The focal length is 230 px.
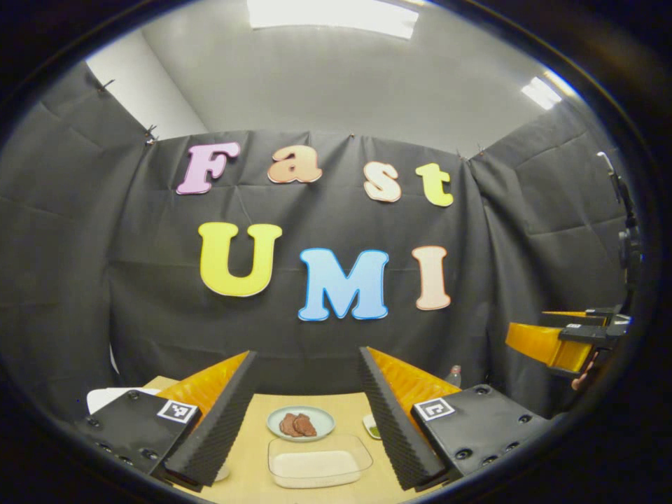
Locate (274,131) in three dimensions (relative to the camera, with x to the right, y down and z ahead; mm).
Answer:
(-301, -725, 980)

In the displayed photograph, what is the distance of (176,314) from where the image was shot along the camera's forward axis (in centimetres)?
70.8

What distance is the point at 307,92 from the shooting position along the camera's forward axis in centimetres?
167.5

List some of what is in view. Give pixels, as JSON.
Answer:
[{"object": "white rice cooker", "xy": [99, 400]}, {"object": "wooden table", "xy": [255, 448]}]

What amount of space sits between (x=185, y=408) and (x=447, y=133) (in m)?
2.867

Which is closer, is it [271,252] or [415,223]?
[271,252]

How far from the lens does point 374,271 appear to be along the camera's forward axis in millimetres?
890

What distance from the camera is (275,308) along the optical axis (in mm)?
809

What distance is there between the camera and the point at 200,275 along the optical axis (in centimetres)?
76.9

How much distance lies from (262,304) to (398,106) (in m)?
2.355

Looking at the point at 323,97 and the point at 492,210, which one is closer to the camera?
the point at 492,210

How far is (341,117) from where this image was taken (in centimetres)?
201.9

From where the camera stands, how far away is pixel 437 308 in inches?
35.15

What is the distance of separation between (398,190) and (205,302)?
1019 millimetres

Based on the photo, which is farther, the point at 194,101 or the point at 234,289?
the point at 194,101

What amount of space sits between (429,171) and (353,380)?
46.76 inches

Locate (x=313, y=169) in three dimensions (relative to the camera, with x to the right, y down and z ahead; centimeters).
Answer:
(-9.6, -43.5, 96.2)

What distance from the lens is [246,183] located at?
89.9 cm
